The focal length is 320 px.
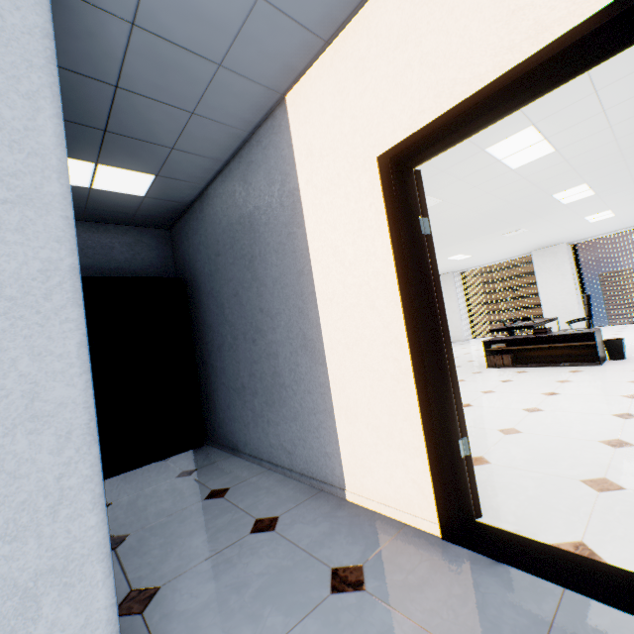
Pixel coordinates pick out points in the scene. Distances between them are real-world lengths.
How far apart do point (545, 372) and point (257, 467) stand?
15.9ft

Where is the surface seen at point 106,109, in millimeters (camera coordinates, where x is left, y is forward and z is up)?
(1512, 2277, 1491)

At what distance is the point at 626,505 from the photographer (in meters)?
1.73

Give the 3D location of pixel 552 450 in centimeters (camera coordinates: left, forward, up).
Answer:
(-185, 249, -105)

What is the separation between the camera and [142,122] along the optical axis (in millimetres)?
2451

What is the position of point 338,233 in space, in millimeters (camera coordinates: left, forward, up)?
(-142, 2117, 559)

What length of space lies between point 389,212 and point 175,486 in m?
2.96

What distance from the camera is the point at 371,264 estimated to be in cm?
193

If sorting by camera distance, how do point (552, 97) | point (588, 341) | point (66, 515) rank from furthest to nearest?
point (588, 341), point (552, 97), point (66, 515)

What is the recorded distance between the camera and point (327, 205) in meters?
2.17

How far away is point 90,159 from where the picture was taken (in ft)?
9.18

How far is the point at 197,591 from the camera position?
5.18 ft

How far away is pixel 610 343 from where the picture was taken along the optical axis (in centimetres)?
535

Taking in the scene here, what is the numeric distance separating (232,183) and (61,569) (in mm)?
3026

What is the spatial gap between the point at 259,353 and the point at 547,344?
5476mm

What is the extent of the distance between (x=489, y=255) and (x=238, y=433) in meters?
10.6

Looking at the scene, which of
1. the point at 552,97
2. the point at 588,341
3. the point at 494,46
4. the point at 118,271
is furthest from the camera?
the point at 588,341

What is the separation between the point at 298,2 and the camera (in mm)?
1754

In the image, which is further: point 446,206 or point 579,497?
point 446,206

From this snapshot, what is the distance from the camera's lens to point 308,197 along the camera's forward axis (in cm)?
231

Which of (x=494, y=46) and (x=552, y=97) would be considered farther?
(x=552, y=97)

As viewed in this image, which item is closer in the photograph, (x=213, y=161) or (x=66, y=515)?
(x=66, y=515)

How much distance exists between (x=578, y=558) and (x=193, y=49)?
3.36m
